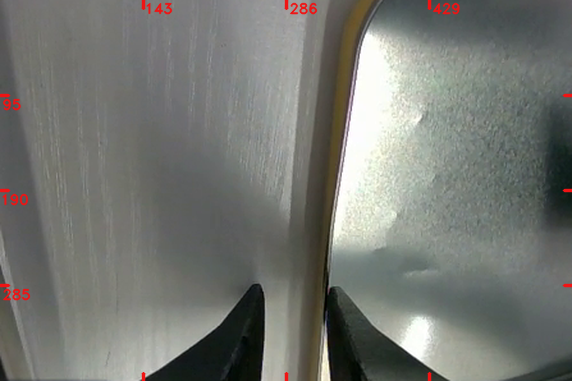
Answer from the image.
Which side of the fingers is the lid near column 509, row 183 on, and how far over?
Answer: Looks like 7.1 centimeters right.
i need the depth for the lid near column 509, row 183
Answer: Around 16.6 centimeters.
